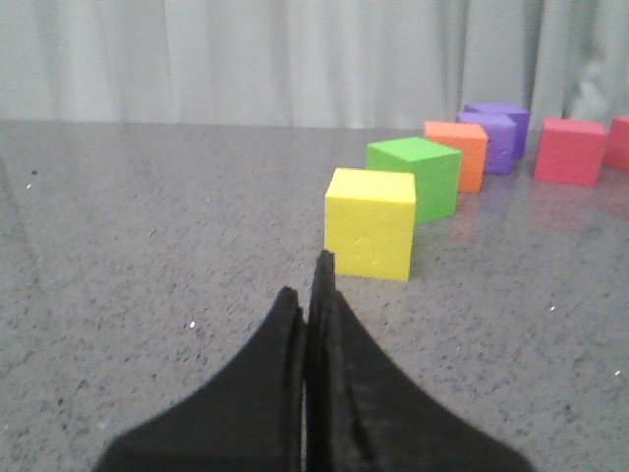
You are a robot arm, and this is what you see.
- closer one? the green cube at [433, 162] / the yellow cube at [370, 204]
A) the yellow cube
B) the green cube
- A
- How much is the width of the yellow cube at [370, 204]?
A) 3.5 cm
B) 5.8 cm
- B
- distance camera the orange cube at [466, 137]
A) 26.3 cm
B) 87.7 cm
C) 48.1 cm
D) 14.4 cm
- C
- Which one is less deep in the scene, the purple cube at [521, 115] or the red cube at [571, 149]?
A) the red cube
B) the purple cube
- A
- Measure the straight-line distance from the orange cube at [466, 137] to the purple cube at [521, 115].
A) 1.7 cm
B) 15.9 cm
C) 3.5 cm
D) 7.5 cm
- B
